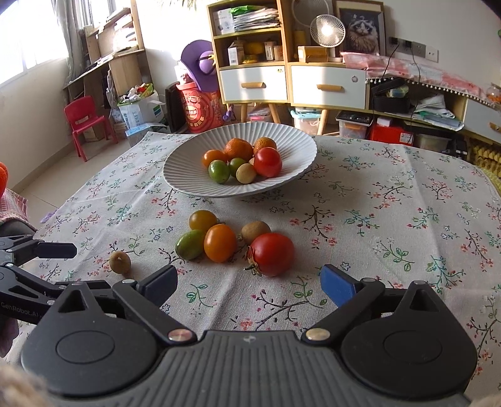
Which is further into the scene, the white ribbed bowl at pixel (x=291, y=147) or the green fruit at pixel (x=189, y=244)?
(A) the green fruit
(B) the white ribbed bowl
B
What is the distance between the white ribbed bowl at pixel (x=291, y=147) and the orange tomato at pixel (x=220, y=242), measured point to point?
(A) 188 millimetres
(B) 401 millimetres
A
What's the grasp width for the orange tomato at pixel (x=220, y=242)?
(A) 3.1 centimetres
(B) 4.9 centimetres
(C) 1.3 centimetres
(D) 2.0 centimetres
A
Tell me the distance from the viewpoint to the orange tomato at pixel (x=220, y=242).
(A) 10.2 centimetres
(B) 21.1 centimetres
B
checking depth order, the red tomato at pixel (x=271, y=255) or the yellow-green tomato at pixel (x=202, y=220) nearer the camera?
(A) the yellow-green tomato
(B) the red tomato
B
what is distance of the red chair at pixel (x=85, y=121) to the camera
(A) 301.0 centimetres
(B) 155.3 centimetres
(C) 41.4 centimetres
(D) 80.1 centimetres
B
